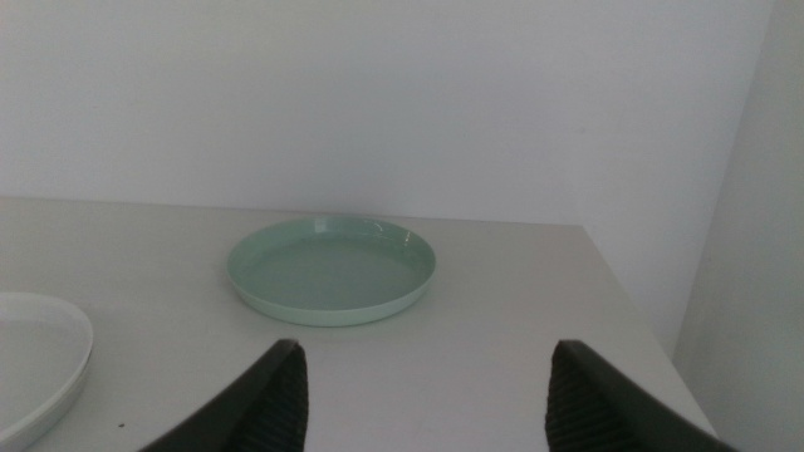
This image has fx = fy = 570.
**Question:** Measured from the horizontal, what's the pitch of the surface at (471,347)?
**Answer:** 0°

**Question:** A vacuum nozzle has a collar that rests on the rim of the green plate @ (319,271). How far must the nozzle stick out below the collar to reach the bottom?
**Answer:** 0.7 in

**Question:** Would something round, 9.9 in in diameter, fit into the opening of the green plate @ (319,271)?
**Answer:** no

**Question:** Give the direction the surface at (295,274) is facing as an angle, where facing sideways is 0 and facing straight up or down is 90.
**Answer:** 90°

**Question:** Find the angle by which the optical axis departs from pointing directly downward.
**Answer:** 67°

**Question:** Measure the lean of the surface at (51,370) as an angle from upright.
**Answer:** 84°

